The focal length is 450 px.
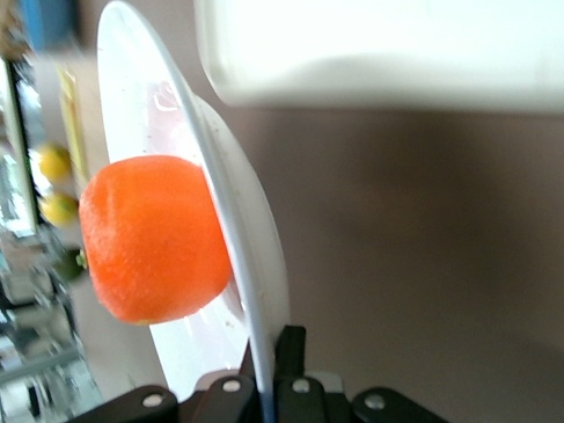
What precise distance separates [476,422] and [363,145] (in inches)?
5.40

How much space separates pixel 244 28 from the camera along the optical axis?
0.951ft

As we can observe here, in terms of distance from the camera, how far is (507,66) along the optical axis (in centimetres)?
15.1

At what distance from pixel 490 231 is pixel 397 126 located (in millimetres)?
62

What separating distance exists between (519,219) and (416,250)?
0.05 metres

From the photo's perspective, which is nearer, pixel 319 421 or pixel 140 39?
pixel 319 421

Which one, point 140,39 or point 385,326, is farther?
point 385,326

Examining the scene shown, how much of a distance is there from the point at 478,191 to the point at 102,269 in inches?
5.78

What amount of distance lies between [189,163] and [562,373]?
0.537 ft

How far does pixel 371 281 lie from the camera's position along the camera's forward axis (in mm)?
235

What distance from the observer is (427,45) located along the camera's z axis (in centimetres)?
17.7

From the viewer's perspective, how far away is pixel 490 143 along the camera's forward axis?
165mm

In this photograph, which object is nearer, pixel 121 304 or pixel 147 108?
pixel 121 304

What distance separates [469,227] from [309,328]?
14.4 centimetres

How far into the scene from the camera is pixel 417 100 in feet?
0.62

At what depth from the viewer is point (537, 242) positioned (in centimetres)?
15.7

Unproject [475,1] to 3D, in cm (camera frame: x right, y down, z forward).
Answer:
(7.1, -7.7, 15.7)

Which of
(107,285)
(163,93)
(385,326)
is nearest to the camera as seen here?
(107,285)

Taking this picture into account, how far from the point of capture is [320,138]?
0.25 metres

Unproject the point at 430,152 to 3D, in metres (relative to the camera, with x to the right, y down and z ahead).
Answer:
(0.064, -0.025, 0.189)

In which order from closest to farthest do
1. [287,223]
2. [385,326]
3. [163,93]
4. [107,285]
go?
[107,285], [163,93], [385,326], [287,223]

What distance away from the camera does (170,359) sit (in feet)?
0.89

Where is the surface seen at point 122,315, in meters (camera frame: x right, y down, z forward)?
(-0.061, 0.040, 0.177)
